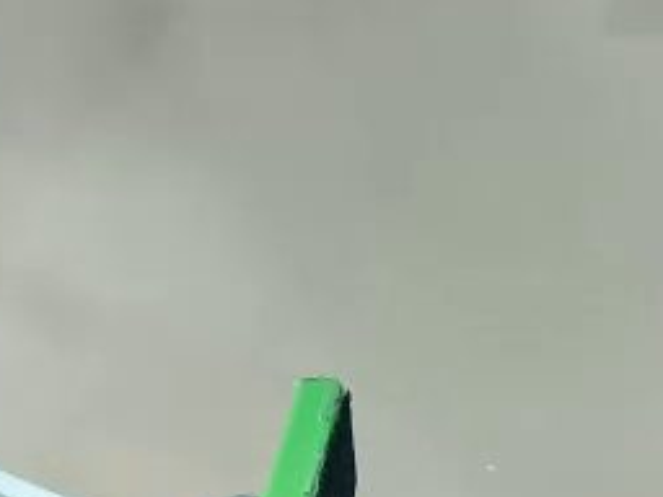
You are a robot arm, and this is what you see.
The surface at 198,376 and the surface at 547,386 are 20.8 cm apart.
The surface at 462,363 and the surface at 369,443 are 7.3 cm apart.
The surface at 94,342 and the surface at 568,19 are 34.7 cm apart.
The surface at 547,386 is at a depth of 48.0 cm.
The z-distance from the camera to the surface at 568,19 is 46.1 cm.
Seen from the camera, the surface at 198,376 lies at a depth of 55.8 cm.
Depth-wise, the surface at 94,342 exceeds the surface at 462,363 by 8.9 cm.
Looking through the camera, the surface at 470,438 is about 49.8 cm away.
